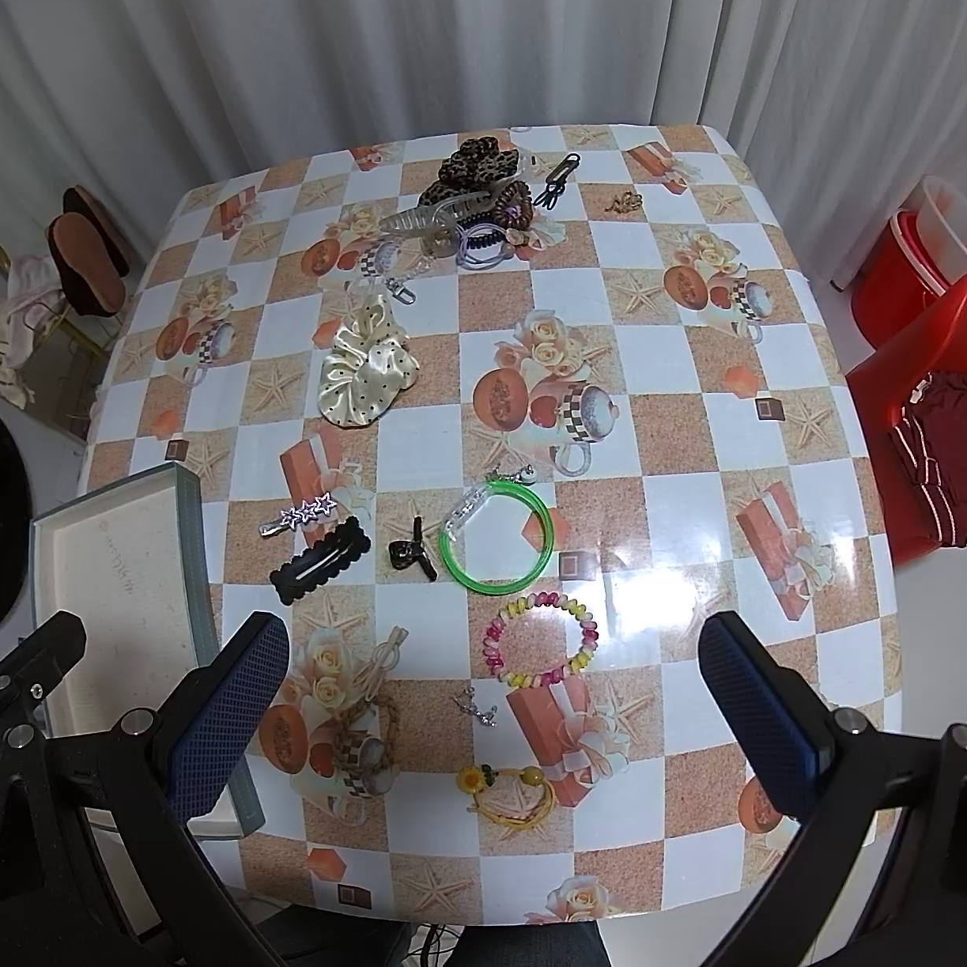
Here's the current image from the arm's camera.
(1) need width of the cream scrunchie @ (366, 368)
Solution: 8.8 centimetres
(2) What's the distance to the black clip @ (554, 183) from the camera position?
Solution: 43.7 centimetres
(3) I'd like the distance from the camera to the cream scrunchie @ (366, 368).
Solution: 33.7 centimetres
